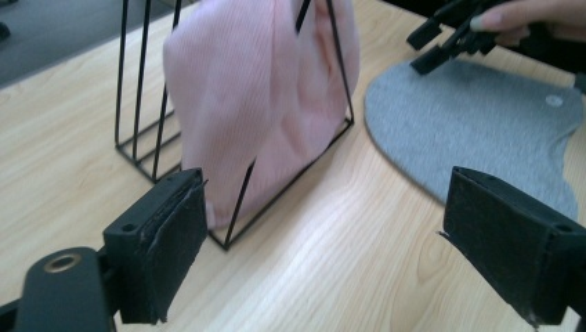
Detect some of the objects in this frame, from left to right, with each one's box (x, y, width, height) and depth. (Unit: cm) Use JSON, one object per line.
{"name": "black wire rack", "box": [115, 0, 240, 250], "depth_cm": 30.0}
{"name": "pink cloth", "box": [163, 0, 196, 228], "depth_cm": 14.0}
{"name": "gray fabric bib", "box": [365, 61, 218, 159], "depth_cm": 33.9}

